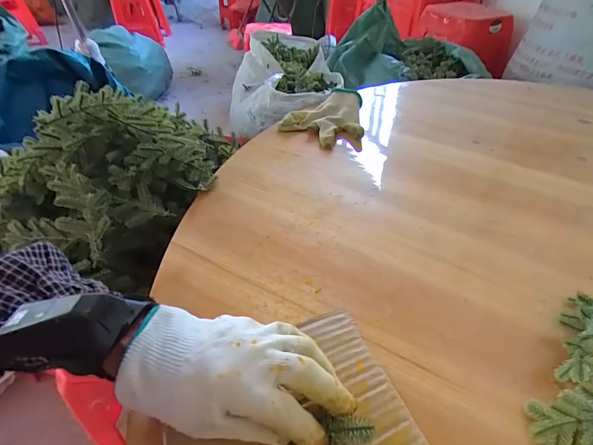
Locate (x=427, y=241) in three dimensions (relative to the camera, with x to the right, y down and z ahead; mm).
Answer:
(160, 23, 397)

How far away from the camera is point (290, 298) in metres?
0.347

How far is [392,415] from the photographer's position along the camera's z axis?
25.5 cm

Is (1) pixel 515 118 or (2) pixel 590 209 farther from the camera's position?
(1) pixel 515 118

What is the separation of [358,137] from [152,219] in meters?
0.347

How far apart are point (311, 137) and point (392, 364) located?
42.2cm

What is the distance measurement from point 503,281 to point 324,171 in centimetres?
28.5

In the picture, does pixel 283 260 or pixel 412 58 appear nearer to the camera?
pixel 283 260

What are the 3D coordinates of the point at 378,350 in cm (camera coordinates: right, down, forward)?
(7.5, 11.5, 30.0)

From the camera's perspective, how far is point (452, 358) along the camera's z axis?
0.947 feet

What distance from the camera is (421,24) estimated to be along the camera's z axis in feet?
5.235

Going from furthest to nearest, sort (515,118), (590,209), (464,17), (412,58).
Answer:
(464,17) > (412,58) > (515,118) > (590,209)

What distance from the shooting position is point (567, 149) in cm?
56.4

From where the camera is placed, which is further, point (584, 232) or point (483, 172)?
point (483, 172)

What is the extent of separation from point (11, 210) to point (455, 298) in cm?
56.8

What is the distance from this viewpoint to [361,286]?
0.354 meters

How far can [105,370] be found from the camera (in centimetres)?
24.3

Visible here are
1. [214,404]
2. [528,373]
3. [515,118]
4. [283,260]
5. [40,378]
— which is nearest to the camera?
[214,404]

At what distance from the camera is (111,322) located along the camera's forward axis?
0.731 feet

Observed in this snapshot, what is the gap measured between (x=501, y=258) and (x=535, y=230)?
2.98 inches

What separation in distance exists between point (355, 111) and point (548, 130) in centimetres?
39.6

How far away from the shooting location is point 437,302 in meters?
0.332

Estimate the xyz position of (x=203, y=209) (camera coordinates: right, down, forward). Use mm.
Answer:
(-117, -17, 458)
